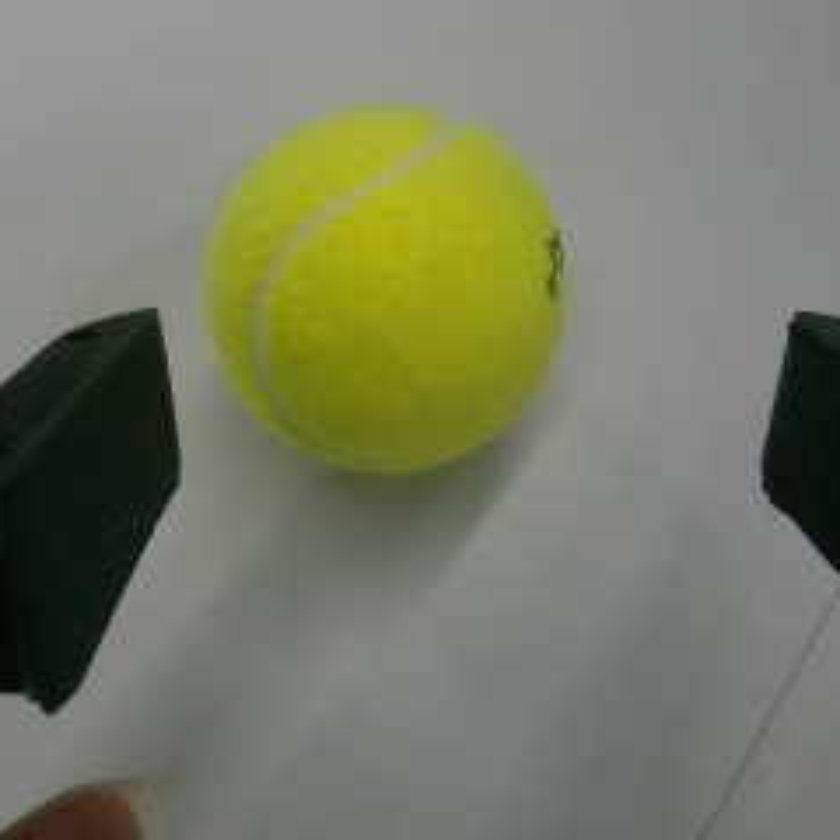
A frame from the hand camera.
the ball seen at (386,292) grasp width ... 2.4 inches
